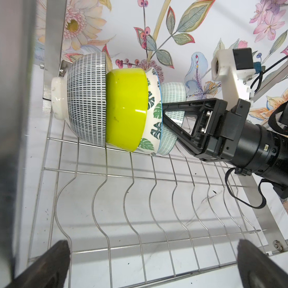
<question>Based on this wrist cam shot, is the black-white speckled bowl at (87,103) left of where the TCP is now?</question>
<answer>Yep.</answer>
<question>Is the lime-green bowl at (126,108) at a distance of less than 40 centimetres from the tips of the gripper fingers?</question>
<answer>Yep.</answer>
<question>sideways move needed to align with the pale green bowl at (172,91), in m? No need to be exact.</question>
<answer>0.03 metres to the right.</answer>
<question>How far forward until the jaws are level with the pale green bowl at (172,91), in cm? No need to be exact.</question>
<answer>About 20 centimetres.</answer>
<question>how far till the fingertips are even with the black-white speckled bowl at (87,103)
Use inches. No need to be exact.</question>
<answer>About 5 inches.</answer>
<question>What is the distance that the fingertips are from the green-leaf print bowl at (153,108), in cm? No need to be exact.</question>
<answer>About 16 centimetres.</answer>
